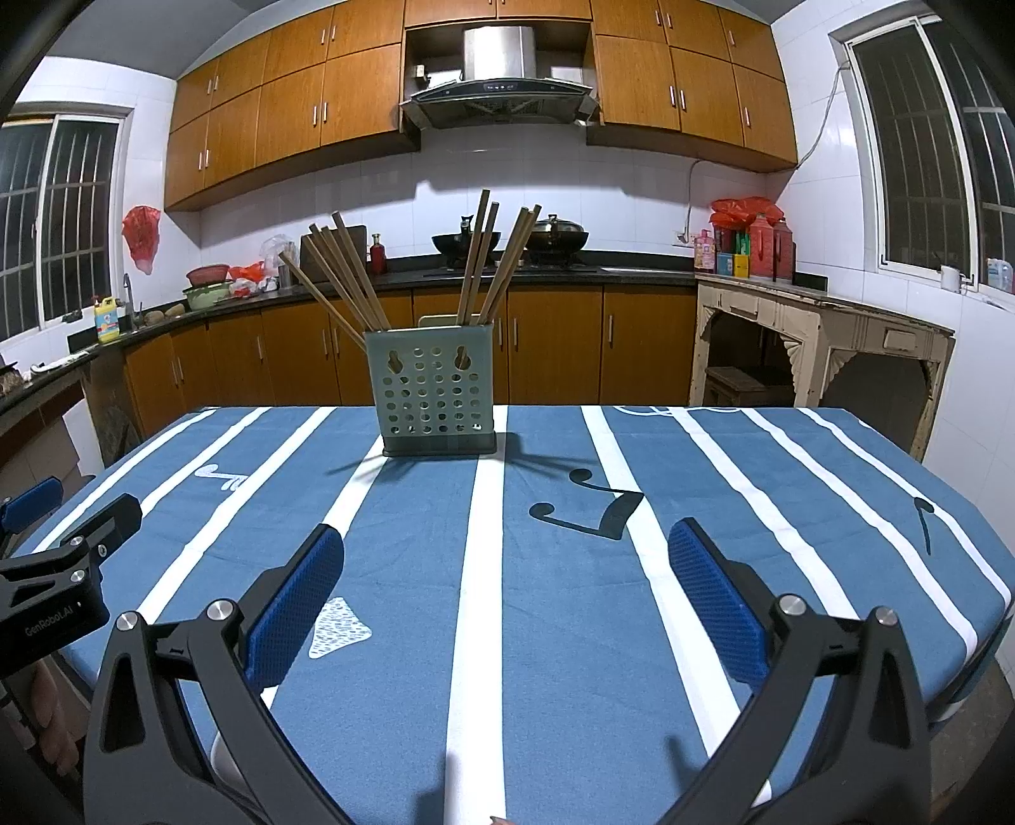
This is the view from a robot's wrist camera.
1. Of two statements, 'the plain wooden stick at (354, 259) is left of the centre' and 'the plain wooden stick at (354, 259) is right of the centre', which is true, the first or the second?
the first
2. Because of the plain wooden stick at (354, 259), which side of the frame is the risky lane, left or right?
left
